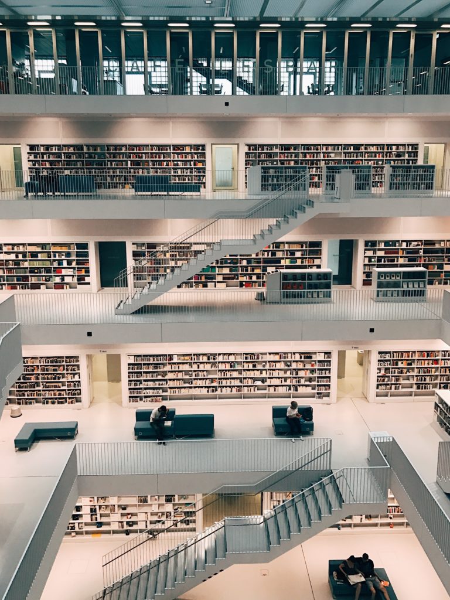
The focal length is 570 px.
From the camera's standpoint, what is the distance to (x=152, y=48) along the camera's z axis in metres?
14.8

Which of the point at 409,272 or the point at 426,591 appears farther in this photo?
the point at 409,272

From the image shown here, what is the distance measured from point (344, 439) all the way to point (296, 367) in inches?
96.7

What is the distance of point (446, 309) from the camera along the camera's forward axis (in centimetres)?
1226

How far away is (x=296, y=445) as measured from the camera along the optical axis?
37.9 feet

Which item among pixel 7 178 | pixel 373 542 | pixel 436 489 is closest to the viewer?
pixel 436 489

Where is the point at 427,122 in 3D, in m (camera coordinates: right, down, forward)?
(5.24, -4.59, 14.70)

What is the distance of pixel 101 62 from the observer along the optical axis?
46.2 feet

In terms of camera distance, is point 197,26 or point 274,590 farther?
point 197,26

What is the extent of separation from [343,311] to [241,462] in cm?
424

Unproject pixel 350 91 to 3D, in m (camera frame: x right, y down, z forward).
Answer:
(3.38, -5.61, 15.25)

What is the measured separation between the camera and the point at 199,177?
15.0 meters

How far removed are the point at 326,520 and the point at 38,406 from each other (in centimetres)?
753

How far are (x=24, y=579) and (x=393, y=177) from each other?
11.3m

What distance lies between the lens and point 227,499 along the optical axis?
10875 millimetres

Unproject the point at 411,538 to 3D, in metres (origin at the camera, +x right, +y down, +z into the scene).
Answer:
(3.98, 5.10, 12.16)

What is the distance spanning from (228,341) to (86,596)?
577cm

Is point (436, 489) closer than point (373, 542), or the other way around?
point (436, 489)

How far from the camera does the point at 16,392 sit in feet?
45.3

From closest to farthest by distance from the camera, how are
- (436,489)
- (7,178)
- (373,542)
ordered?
(436,489), (373,542), (7,178)

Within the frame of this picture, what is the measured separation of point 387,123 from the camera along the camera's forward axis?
48.2ft

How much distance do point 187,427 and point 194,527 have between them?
7.08 feet

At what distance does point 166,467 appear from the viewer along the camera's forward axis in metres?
10.9
